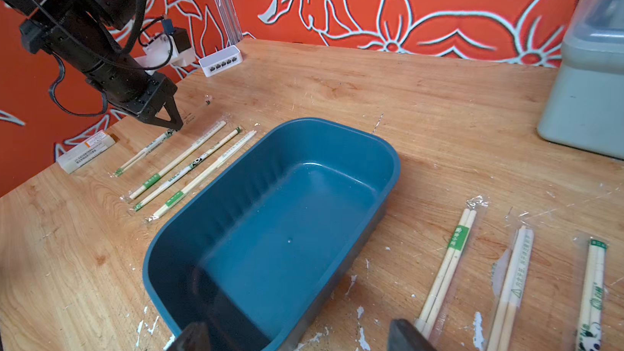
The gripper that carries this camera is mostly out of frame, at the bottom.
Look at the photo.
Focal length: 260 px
Question: Is the blue storage box near (250,256) further left than the gripper is?
Answer: yes

Question: how far forward along the gripper's axis is the blue storage box near (250,256) relative to the finger tips
Answer in a sentence.
Answer: Along the tool axis, the blue storage box near (250,256) sits beyond the tool tip by 6.3 inches.

